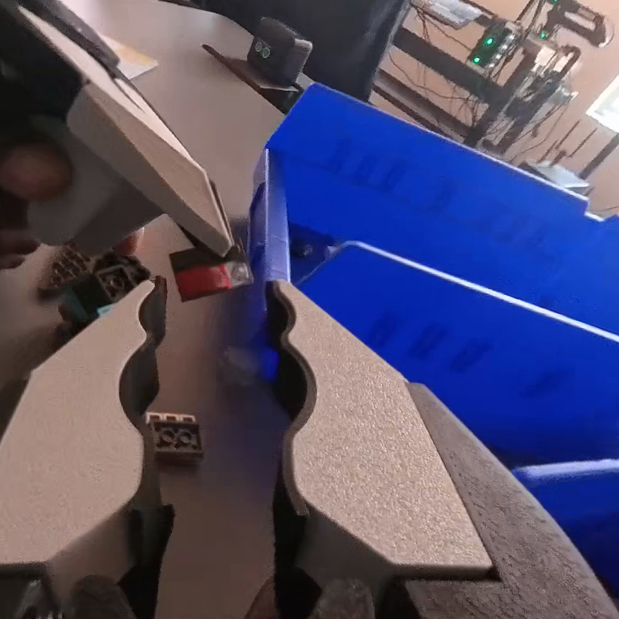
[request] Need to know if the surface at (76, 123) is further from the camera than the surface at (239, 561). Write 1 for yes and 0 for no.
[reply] 0
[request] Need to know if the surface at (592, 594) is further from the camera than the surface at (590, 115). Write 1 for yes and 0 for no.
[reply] 0
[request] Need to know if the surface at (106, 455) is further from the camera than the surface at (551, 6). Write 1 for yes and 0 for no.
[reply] 0
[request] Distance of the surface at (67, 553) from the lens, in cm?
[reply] approx. 5.8 cm
